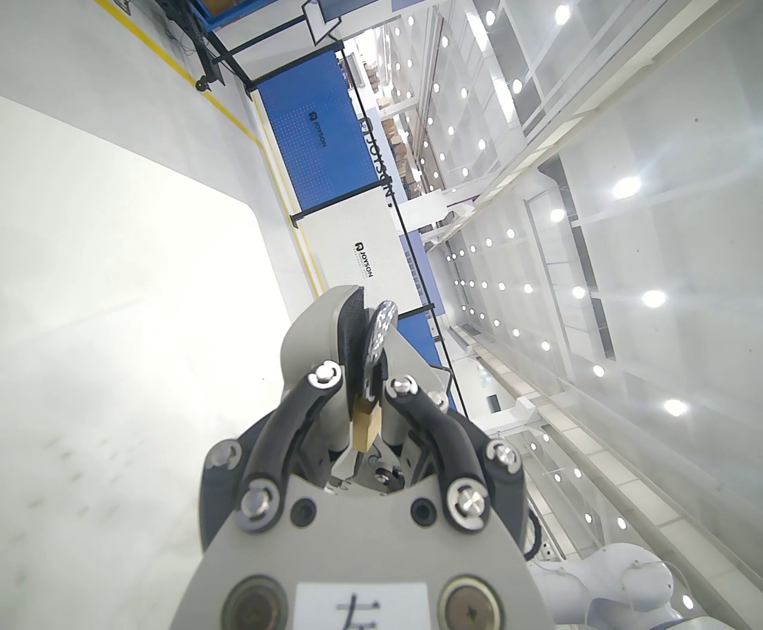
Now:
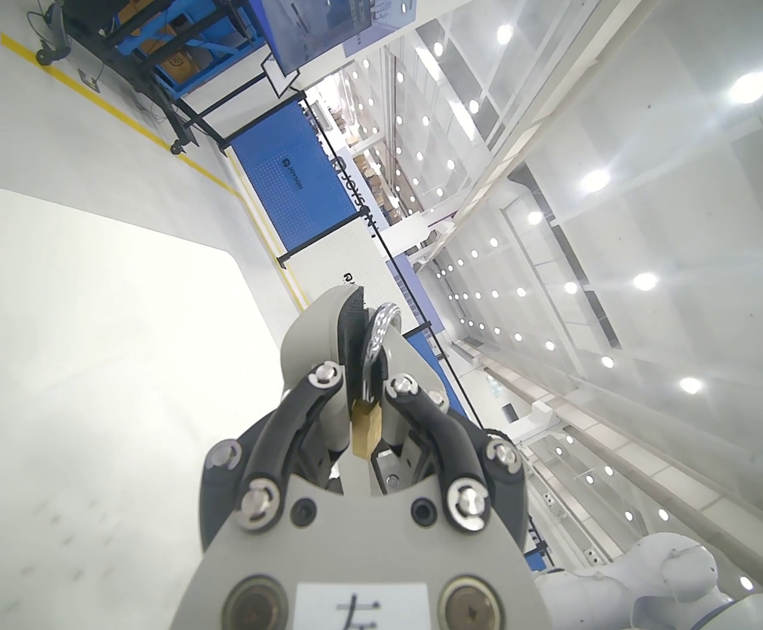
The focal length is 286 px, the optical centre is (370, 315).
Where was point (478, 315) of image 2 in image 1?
[480, 304]
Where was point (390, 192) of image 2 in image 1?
[414, 164]
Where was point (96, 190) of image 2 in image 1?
[116, 118]
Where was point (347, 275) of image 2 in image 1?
[358, 245]
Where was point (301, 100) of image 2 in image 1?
[338, 51]
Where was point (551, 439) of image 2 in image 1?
[528, 434]
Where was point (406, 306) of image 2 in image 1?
[412, 285]
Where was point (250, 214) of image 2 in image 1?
[268, 166]
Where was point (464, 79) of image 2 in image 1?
[512, 54]
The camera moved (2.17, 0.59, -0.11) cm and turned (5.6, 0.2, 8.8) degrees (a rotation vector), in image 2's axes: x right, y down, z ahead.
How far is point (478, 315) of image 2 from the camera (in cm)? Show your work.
Same point in image 1: (480, 304)
Lens distortion: small
Corrected for the turn = (480, 304) rotated by (-5.6, -0.2, -8.8) degrees = (478, 315)
Shift in x = 478 - 478 = 0 px, too small to triangulate
Estimated depth ≈ 673.5 cm
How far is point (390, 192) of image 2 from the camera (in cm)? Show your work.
Same point in image 1: (414, 164)
Lens distortion: small
Corrected for the turn = (414, 164) rotated by (-5.6, -0.2, -8.8) degrees = (391, 194)
Shift in y = 194 - 192 = 2 px, too small to triangulate
Estimated depth ≈ 634.9 cm
